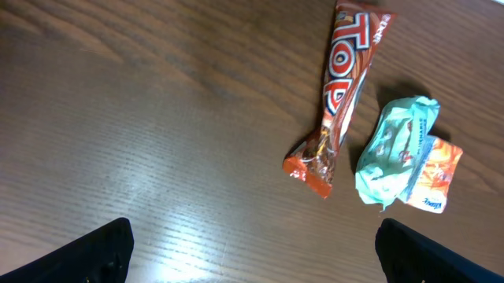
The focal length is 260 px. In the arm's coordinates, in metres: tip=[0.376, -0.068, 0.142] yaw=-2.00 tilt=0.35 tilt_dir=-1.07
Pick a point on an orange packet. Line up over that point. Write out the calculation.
Orange packet: at (363, 22)
Spot straight below the gripper: (218, 149)
Gap right in the picture ≈ 0.121 m
Gap up in the picture ≈ 0.114 m
Picture right, in the arm's axes = (cos(yaw), sin(yaw)) = (cos(-2.00), sin(-2.00)) = (-0.416, -0.909)
Picture up, in the arm's axes = (-sin(yaw), cos(yaw)) = (0.909, -0.416)
Move = gap right * picture right + gap up * picture up = 0.121 * (-0.416, -0.909) + 0.114 * (0.909, -0.416) = (0.053, -0.157) m
Goal = tip + move = (0.376, -0.068) + (0.053, -0.157) = (0.429, -0.225) m
Length of the move = sqrt(0.053^2 + (-0.157)^2) = 0.166 m
Lined up before moving (within 0.02 m)? 0.166 >= 0.02, so no
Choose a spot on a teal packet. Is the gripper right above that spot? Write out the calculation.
Teal packet: at (389, 159)
Spot straight below the gripper: (218, 149)
Gap right in the picture ≈ 0.161 m
Gap up in the picture ≈ -0.008 m
Picture right, in the arm's axes = (cos(yaw), sin(yaw)) = (cos(-2.00), sin(-2.00)) = (-0.416, -0.909)
Picture up, in the arm's axes = (-sin(yaw), cos(yaw)) = (0.909, -0.416)
Move = gap right * picture right + gap up * picture up = 0.161 * (-0.416, -0.909) + (-0.008) * (0.909, -0.416) = (-0.074, -0.143) m
Goal = tip + move = (0.376, -0.068) + (-0.074, -0.143) = (0.302, -0.211) m
Length of the move = sqrt((-0.074)^2 + (-0.143)^2) = 0.161 m
Lined up (within 0.02 m)? 0.161 >= 0.02, so no
